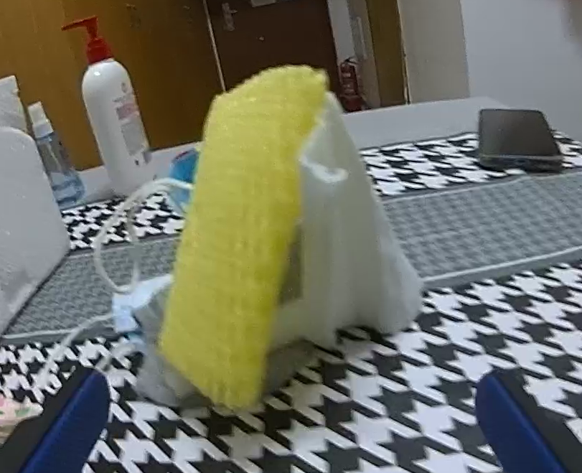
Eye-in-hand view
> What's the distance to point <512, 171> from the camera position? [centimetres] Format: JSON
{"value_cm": 33.3}
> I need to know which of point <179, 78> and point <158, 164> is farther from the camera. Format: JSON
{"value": "point <179, 78>"}
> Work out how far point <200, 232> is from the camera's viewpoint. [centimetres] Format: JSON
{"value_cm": 15.7}
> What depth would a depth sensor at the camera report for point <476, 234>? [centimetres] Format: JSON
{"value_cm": 26.1}
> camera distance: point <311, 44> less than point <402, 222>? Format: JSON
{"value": false}
